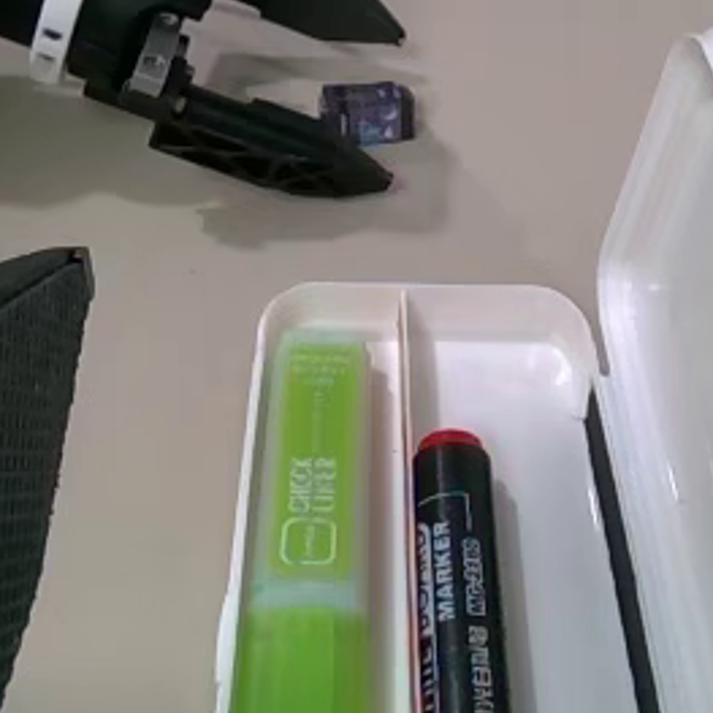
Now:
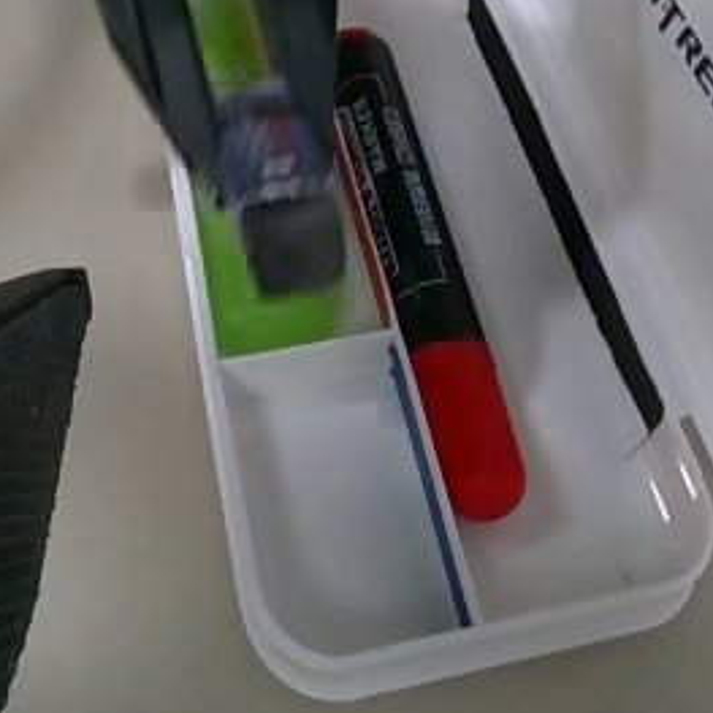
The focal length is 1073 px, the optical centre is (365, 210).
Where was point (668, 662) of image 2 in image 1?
out of view
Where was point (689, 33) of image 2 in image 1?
out of view
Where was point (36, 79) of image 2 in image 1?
[123, 418]
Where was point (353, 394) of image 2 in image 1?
out of view
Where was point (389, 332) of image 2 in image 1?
out of view
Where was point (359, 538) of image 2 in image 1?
out of view
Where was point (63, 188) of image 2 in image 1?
[117, 552]
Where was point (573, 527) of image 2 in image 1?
out of view
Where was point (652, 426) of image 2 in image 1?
out of view
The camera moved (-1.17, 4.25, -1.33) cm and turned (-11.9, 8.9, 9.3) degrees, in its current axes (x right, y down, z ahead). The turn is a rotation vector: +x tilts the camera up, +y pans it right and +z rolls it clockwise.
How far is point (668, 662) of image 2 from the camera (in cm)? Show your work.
Match in image 1: out of view, so can't triangulate
Depth by eye ≈ 18.4 cm
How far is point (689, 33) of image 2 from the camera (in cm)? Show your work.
Match in image 1: out of view, so can't triangulate
Depth by eye ≈ 19.6 cm
